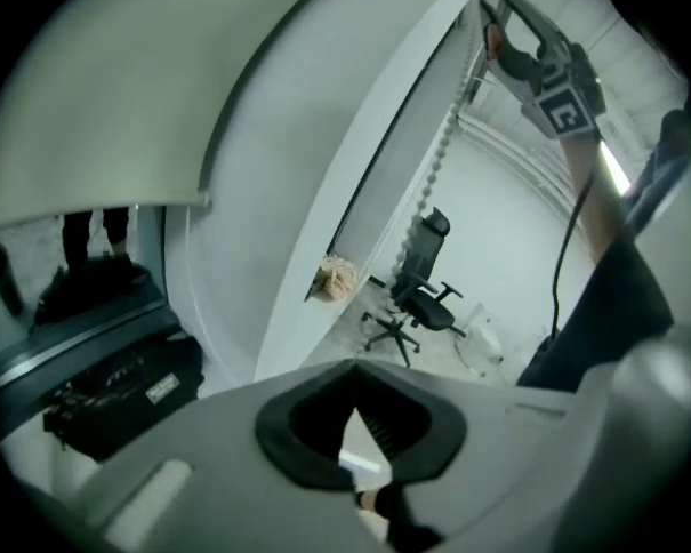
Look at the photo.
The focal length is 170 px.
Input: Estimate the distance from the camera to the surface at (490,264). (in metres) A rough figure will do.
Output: About 1.9 m.
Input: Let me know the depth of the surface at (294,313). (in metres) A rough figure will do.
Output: About 0.3 m.
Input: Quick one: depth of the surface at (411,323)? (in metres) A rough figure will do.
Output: About 1.3 m.
